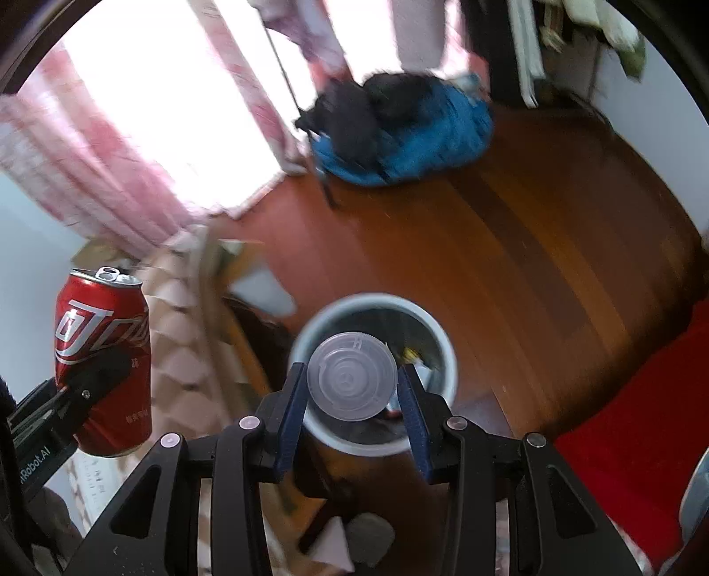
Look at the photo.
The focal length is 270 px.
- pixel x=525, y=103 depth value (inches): 19.6
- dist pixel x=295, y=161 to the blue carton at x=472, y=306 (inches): not in view
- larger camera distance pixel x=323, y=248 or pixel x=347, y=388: pixel x=323, y=248
